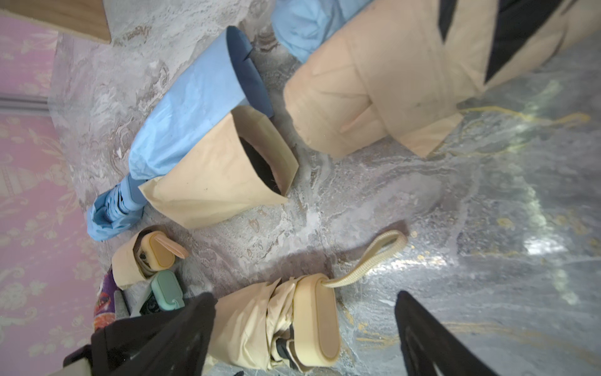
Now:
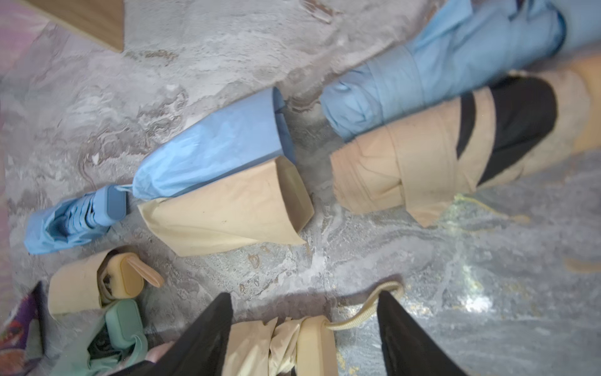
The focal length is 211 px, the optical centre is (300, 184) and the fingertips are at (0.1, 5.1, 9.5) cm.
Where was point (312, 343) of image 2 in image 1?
[306, 302]
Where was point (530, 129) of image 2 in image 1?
out of view
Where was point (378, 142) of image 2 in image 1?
[330, 50]
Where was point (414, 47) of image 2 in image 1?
out of view
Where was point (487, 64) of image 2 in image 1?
out of view
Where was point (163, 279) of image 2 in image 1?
[187, 251]
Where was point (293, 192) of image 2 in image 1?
[273, 146]
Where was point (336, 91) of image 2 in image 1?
[282, 1]
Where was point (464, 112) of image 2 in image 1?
out of view
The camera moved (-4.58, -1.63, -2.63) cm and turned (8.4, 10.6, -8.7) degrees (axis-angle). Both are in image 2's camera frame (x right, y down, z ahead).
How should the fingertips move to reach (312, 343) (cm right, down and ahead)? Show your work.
Match in image 1: (306, 302)
Lens distortion: small
With the camera's turn undone = (306, 302) rotated by (-8.4, -10.6, 8.7) degrees = (242, 346)
Disparity in x = 242 - 312 = -70 px
Pixels from centre = 242 - 300 = -58 px
Depth = (focal length * move right - pixels from centre * move ahead) / disparity = (211 * (-4.58) - (-58) * (-2.63)) / (-70) = (-966.38 - 152.54) / (-70) = -1118.92 / (-70) = 16.0 cm
Right of the camera ~ 0.9 cm
Down from the camera ~ 11.3 cm
From the fingertips = (right, down, depth) - fingertips = (0.9, 11.3, 16.0) - (0.1, 5.1, 9.5) = (0.8, 6.2, 6.5) cm
Would the fingertips close on that exact spot? no
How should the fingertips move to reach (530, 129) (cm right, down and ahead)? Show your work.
Match in image 1: out of view, so can't triangulate
Depth ~ 10.8 cm
Right of the camera ~ 11.8 cm
Down from the camera ~ -2.6 cm
From the fingertips = (right, down, depth) - fingertips = (11.8, -2.6, 10.8) - (0.1, 5.1, 9.5) = (11.7, -7.7, 1.3) cm
Would the fingertips close on that exact spot? no
